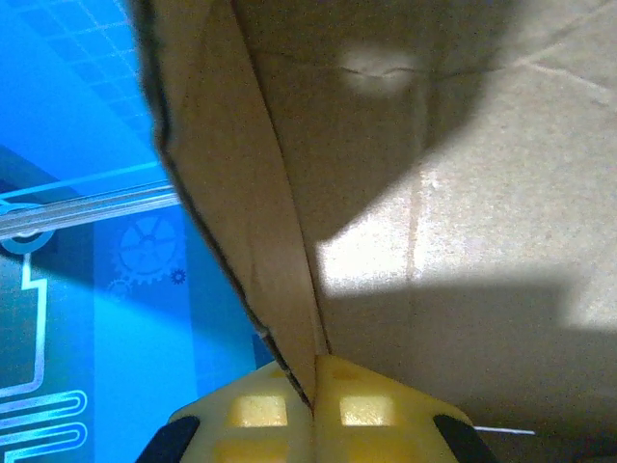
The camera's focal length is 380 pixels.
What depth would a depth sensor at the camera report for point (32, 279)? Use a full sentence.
Measured from the camera, point (32, 279) is 75.1 centimeters away.
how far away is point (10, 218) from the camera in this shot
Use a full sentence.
The picture puts point (10, 218) at a depth of 75.3 centimeters.
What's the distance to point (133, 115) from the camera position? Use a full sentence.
In camera coordinates, point (133, 115) has a depth of 56.2 centimeters.
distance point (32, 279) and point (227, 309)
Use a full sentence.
Going straight from point (32, 279) to point (227, 309) covers 41.1 centimeters.
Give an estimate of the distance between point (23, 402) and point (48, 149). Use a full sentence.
distance from point (23, 402) to point (48, 149) is roughly 46.1 centimeters
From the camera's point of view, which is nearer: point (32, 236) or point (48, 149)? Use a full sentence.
From the camera's viewpoint, the closer of point (32, 236) and point (48, 149) is point (48, 149).
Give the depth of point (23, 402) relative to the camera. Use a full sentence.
Measured from the camera, point (23, 402) is 68.1 centimeters away.
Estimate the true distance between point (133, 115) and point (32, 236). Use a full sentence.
A string stretched from point (133, 115) to point (32, 236) would measure 42.2 centimeters.
